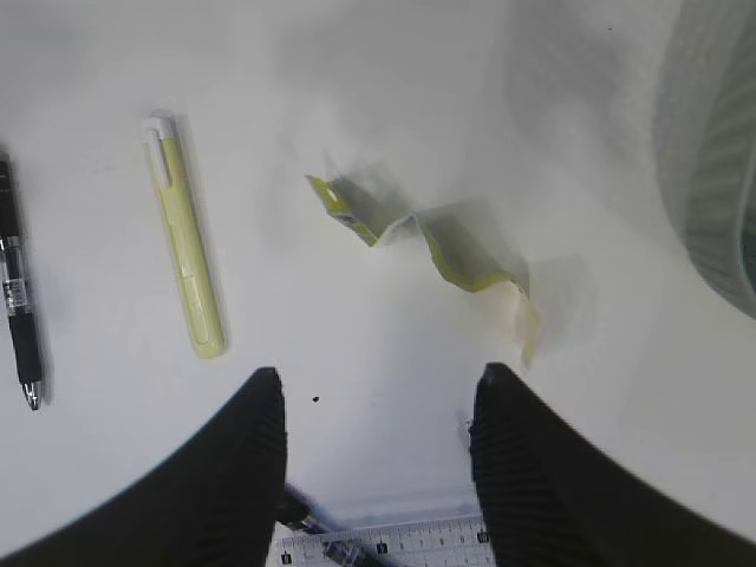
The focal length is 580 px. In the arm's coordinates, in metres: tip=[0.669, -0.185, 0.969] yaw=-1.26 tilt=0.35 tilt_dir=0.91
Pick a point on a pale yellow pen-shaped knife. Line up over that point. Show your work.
Pale yellow pen-shaped knife: pixel (183, 249)
Where the gripper would land: (435, 267)
Gap right in the picture ≈ -0.134 m
Gap up in the picture ≈ 0.004 m
Picture right, in the arm's axes = (cos(yaw), sin(yaw)) = (cos(-1.26), sin(-1.26)) = (0.306, -0.952)
Picture up, in the arm's axes = (-sin(yaw), cos(yaw)) = (0.952, 0.306)
Move = gap right * picture right + gap up * picture up = -0.134 * (0.306, -0.952) + 0.004 * (0.952, 0.306) = (-0.037, 0.129) m
Goal = tip + move = (0.669, -0.185) + (-0.037, 0.129) = (0.632, -0.056) m
Length of the move = sqrt((-0.037)^2 + 0.129^2) = 0.134 m
Lined up before moving (within 0.02 m)? 0.134 >= 0.02, so no
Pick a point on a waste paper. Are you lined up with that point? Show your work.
Waste paper: pixel (425, 236)
Where the gripper would land: (435, 267)
Gap right in the picture ≈ -0.006 m
Gap up in the picture ≈ 0.014 m
Picture right, in the arm's axes = (cos(yaw), sin(yaw)) = (cos(-1.26), sin(-1.26)) = (0.306, -0.952)
Picture up, in the arm's axes = (-sin(yaw), cos(yaw)) = (0.952, 0.306)
Move = gap right * picture right + gap up * picture up = -0.006 * (0.306, -0.952) + 0.014 * (0.952, 0.306) = (0.011, 0.010) m
Goal = tip + move = (0.669, -0.185) + (0.011, 0.010) = (0.680, -0.175) m
Length of the move = sqrt(0.011^2 + 0.010^2) = 0.015 m
Lined up (within 0.02 m)? 0.015 < 0.02, so yes
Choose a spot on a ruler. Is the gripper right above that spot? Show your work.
Ruler: pixel (390, 542)
Where the gripper would land: (435, 267)
Gap right in the picture ≈ -0.019 m
Gap up in the picture ≈ -0.136 m
Picture right, in the arm's axes = (cos(yaw), sin(yaw)) = (cos(-1.26), sin(-1.26)) = (0.306, -0.952)
Picture up, in the arm's axes = (-sin(yaw), cos(yaw)) = (0.952, 0.306)
Move = gap right * picture right + gap up * picture up = -0.019 * (0.306, -0.952) + (-0.136) * (0.952, 0.306) = (-0.135, -0.024) m
Goal = tip + move = (0.669, -0.185) + (-0.135, -0.024) = (0.534, -0.209) m
Length of the move = sqrt((-0.135)^2 + (-0.024)^2) = 0.137 m
Lined up (within 0.02 m)? 0.137 >= 0.02, so no
